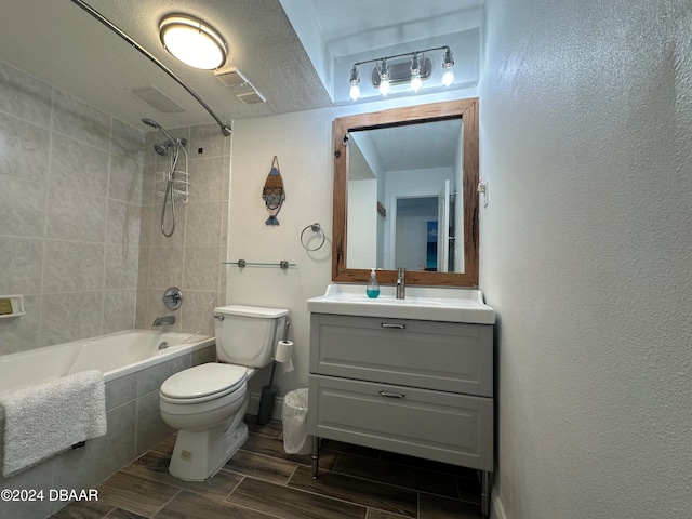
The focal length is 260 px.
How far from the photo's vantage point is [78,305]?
6.11ft

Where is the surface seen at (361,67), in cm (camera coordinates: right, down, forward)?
(10, -126, 173)

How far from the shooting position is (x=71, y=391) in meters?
1.14

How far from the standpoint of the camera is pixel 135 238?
2.24 m

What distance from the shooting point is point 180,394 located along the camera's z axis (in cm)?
123

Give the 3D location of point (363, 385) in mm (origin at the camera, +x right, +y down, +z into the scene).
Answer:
(83, 585, 1222)

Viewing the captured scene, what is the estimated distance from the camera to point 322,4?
1.40m

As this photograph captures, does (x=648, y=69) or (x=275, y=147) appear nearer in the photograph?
(x=648, y=69)

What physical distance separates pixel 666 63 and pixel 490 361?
1.03 metres

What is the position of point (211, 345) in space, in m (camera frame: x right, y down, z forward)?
(-1.00, 0.64, 1.95)

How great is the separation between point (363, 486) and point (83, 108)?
2.99 m

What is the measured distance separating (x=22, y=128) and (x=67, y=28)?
0.73 metres

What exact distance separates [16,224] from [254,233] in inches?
52.7

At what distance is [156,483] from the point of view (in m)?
1.27

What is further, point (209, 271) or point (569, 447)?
point (209, 271)

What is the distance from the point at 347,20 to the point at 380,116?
1.72 feet

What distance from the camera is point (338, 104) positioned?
180cm

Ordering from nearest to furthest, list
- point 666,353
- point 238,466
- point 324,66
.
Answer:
point 666,353, point 238,466, point 324,66

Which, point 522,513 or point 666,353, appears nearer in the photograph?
point 666,353

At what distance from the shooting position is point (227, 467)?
4.54 ft

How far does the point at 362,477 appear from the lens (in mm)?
1337

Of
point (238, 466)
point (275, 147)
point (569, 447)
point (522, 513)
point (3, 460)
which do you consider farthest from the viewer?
point (275, 147)

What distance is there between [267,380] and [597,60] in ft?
7.06
